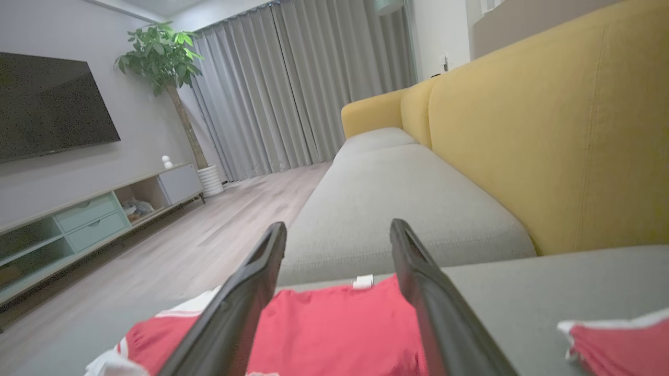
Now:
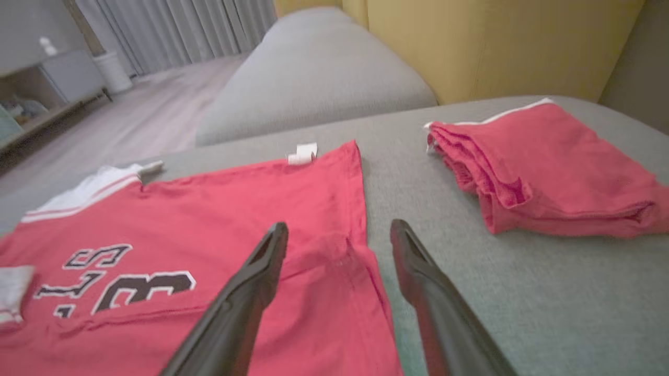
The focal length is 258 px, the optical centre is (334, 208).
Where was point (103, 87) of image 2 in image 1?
[200, 192]
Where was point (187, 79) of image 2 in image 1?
[267, 186]
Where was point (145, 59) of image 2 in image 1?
[236, 170]
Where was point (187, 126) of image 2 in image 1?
[262, 230]
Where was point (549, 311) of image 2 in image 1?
out of view
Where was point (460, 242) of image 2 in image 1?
out of view
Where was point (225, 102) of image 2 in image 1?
[303, 231]
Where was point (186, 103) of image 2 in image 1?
[264, 207]
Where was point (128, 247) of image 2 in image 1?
out of view
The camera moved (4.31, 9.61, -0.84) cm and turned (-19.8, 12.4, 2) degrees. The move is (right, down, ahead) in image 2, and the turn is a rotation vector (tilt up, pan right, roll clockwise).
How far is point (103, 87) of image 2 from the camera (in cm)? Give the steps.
Same point in image 1: (200, 192)
Lens distortion: too large to triangulate
Estimated depth ≈ 232.3 cm
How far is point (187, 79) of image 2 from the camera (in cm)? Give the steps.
Same point in image 1: (267, 186)
Lens distortion: small
Without the rotation = (267, 186) rotated by (19.8, -12.4, -2) degrees = (189, 86)
Parallax in y = 86 - 79 = 7 px, too small to triangulate
Estimated depth ≈ 250.7 cm
